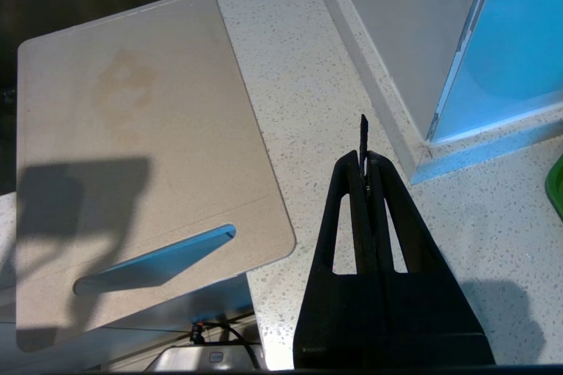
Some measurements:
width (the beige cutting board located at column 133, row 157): 25.0 centimetres
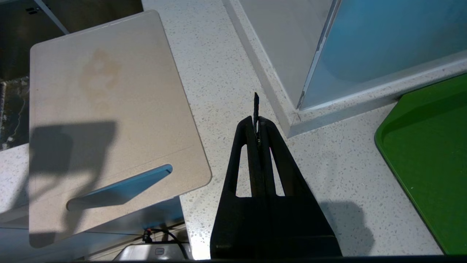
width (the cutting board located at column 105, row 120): 24.9 centimetres
